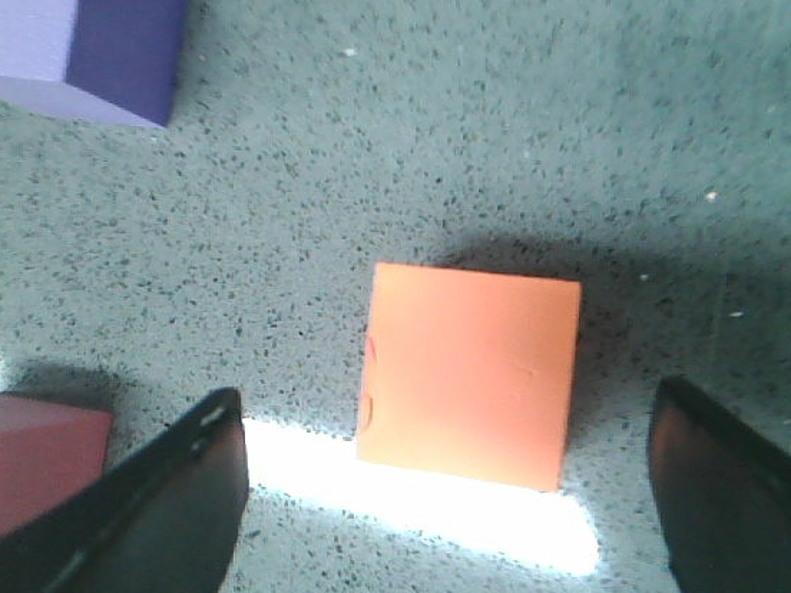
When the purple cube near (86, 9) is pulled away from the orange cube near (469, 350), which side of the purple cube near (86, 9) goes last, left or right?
Right
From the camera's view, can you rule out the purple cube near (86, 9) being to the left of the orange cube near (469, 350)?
No
